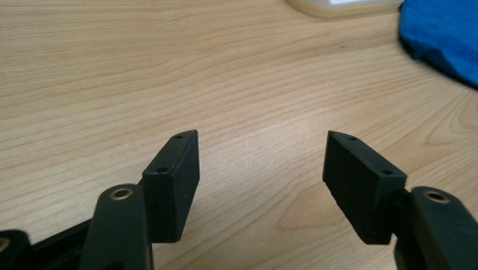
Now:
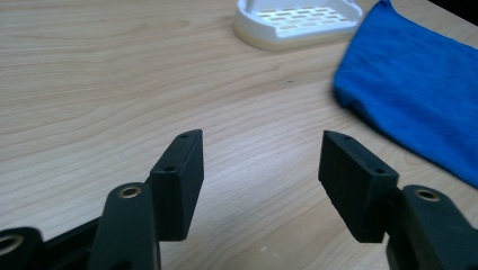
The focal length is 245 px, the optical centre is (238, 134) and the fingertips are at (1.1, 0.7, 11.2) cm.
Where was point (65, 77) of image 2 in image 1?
[140, 31]
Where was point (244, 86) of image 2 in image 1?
[299, 48]
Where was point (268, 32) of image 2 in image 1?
out of view
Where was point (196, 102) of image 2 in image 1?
[257, 60]
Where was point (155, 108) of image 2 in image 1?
[221, 62]
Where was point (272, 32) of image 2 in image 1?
out of view
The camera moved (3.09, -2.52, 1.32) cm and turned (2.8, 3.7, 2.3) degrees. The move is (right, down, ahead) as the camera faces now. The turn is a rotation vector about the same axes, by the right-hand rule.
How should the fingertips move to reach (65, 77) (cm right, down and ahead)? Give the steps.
Match in image 1: (140, 31)
Lens distortion: small
Corrected for the turn = (140, 31) rotated by (-2.8, -3.7, -2.3) degrees = (119, 46)
Parallax in x = 119 − 65 = 54 px
Pixels from centre = 119 − 238 = -119 px
Depth = (focal length × move right − pixels from centre × move ahead) / parallax = (245 × 3.09 − (-119) × 1.32) / 54 = (757.05 − (-157.08)) / 54 = 914.13 / 54 = 16.9 cm
Right of the camera = (x − centre x) × depth / focal length = (65 − 238) × 16.9 / 245 = -11.9 cm
Down from the camera = (y − centre y) × depth / focal length = (77 − 134) × 16.9 / 245 = -3.9 cm
Offset = (right, down, depth) − fingertips = (-11.9, -3.9, 16.9) − (1.1, 0.7, 11.2) = (-13.0, -4.6, 5.7) cm
Between the fingers? no
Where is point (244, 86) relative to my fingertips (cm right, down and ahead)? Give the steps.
Match in image 1: (299, 48)
Lens distortion: small
Corrected for the turn = (299, 48) rotated by (-2.8, -3.7, -2.3) degrees = (278, 60)
Parallax in x = 278 − 244 = 34 px
Pixels from centre = 278 − 238 = 40 px
Depth = (focal length × move right − pixels from centre × move ahead) / parallax = (245 × 3.09 − 40 × 1.32) / 34 = (757.05 − 52.8) / 34 = 704.25 / 34 = 20.7 cm
Right of the camera = (x − centre x) × depth / focal length = (244 − 238) × 20.7 / 245 = 0.5 cm
Down from the camera = (y − centre y) × depth / focal length = (86 − 134) × 20.7 / 245 = -4.1 cm
Offset = (right, down, depth) − fingertips = (0.5, -4.1, 20.7) − (1.1, 0.7, 11.2) = (-0.6, -4.8, 9.5) cm
Between the fingers? no
